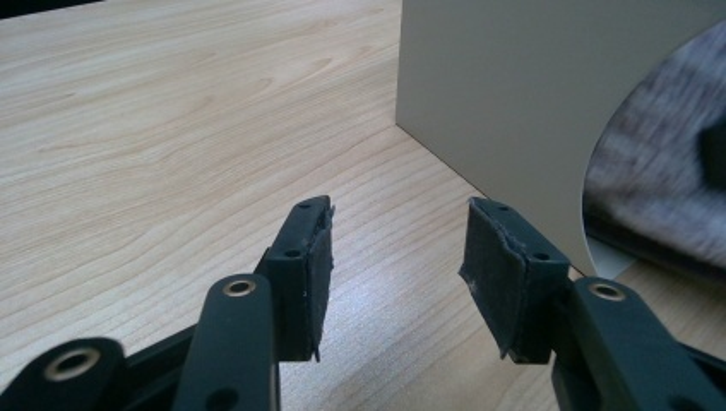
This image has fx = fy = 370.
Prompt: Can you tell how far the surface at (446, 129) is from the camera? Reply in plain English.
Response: About 19.1 cm from the camera.

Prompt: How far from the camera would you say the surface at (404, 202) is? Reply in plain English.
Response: Maybe 18.1 cm.

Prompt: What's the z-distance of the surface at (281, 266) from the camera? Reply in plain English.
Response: 7.3 cm, roughly.

